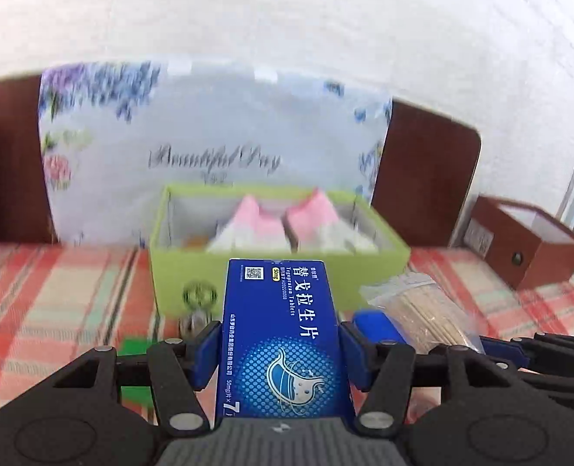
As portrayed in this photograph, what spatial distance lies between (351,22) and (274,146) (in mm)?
215

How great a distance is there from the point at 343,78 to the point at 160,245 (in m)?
0.330

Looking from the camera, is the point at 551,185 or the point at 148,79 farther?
the point at 551,185

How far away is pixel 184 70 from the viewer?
1.127ft

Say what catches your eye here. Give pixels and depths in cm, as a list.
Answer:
- floral board (216, 147): 39.9 cm
- blue medicine box (281, 329): 12.4 cm
- brown open box (528, 238): 44.6 cm
- open green box (181, 268): 29.2 cm

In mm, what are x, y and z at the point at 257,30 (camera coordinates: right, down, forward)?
(-37, -264, 358)

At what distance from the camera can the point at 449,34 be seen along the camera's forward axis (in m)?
0.405

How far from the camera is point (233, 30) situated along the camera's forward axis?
1.149 feet

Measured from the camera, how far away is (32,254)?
1.187ft

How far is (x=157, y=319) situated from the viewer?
31.7cm

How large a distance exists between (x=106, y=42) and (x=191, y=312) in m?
0.355

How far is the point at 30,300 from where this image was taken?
28.9 centimetres

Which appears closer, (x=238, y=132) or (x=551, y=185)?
(x=238, y=132)

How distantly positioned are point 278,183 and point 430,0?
0.388 metres

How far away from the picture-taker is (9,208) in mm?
352

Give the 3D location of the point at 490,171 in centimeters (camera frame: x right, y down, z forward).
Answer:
(42.3, -13.2, 56.3)

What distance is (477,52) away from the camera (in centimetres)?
42.8
